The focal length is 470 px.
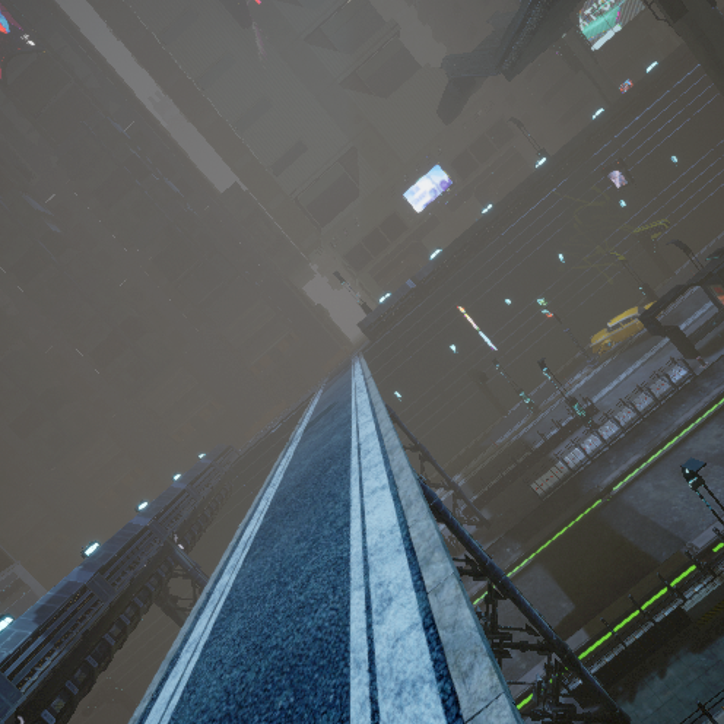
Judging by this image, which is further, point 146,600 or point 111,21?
point 111,21

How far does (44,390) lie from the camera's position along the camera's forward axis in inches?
2008

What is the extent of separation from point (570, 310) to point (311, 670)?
4048 cm

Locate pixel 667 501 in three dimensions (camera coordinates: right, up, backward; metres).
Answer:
(13.87, -6.34, -21.01)

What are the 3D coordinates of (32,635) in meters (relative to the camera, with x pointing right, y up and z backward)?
(-11.86, -9.88, -16.58)

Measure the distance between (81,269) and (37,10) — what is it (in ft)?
93.7

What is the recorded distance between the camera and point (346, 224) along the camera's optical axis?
56483 mm

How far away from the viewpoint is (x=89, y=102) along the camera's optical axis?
5135cm

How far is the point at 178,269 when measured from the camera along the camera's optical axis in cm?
5034

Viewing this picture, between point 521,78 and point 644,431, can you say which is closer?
point 644,431

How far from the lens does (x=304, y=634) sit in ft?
15.4

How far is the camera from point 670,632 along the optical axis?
48.2 feet

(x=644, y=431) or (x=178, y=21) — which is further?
(x=178, y=21)

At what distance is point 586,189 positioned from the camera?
38.9 m

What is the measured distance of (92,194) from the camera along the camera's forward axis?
4961 cm

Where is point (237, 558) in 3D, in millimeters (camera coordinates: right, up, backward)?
(-2574, -4063, -9538)

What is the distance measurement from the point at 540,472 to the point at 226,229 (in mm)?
42345

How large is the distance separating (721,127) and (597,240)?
1344cm

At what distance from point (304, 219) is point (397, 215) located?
11.3m

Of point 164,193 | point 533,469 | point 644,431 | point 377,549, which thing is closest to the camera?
point 377,549

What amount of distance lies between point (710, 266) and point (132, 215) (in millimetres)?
50487

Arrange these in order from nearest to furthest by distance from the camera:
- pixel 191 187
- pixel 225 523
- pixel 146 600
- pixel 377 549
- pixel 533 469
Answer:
1. pixel 377 549
2. pixel 146 600
3. pixel 533 469
4. pixel 225 523
5. pixel 191 187

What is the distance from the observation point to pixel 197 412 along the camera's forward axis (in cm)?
5328
